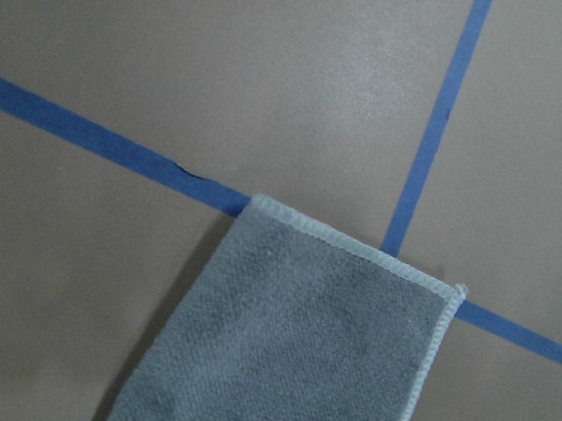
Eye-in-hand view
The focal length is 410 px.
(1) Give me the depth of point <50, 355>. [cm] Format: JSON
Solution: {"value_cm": 15.2}
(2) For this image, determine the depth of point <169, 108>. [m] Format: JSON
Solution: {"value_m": 0.163}
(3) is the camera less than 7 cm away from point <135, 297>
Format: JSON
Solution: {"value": false}
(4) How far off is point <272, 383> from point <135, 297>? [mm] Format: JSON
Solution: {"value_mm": 70}
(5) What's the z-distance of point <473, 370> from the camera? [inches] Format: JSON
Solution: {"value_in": 8.5}
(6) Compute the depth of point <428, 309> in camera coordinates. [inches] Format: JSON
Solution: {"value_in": 8.1}
